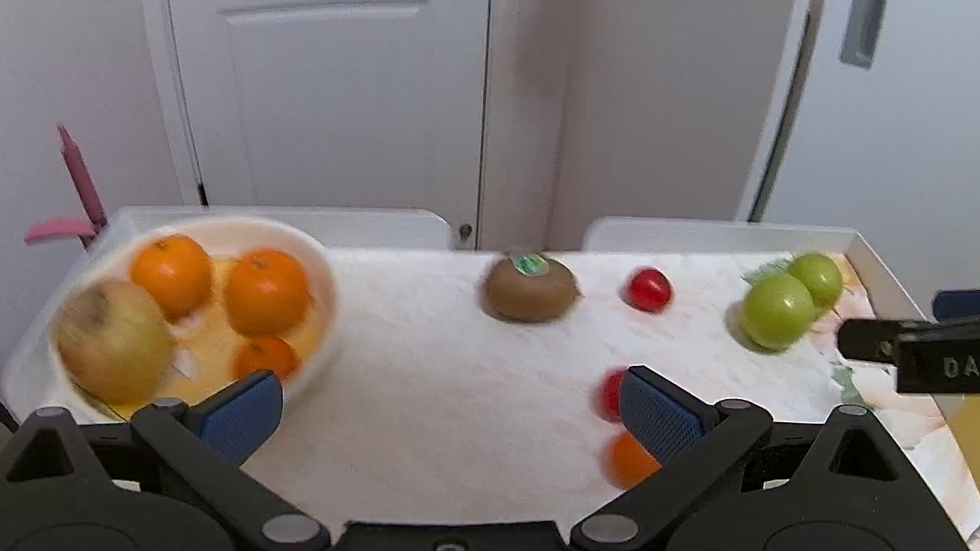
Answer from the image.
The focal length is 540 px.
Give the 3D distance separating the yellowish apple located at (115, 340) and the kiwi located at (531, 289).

24.6 centimeters

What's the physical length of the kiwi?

6.4 centimeters

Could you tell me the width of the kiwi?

4.5 centimeters

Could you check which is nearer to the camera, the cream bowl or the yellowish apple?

the yellowish apple

